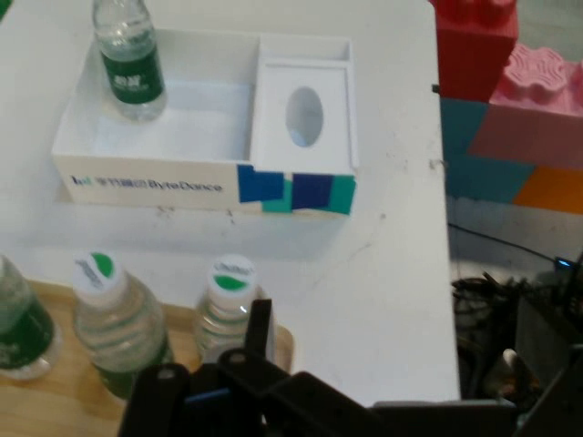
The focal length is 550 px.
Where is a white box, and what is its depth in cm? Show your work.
Pixel: (253, 134)
Opposite edges: (64, 113), (355, 127)
Apparent size = √((355 − 64)² + (127 − 113)²) = 291 px
True size ≈ 29.7 cm
Distance = focal length × true size ÷ apparent size = 550 × 29.7 ÷ 291 = 56.1 cm
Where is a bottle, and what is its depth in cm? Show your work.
Pixel: (124, 29)
Opposite edges: (104, 63), (157, 54)
Apparent size = √((157 − 104)² + (63 − 54)²) = 54 px
True size ≈ 5.6 cm
Distance = focal length × true size ÷ apparent size = 550 × 5.6 ÷ 54 = 57.0 cm
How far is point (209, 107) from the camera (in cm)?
68.2
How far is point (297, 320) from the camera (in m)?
0.530
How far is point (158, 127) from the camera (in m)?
0.660
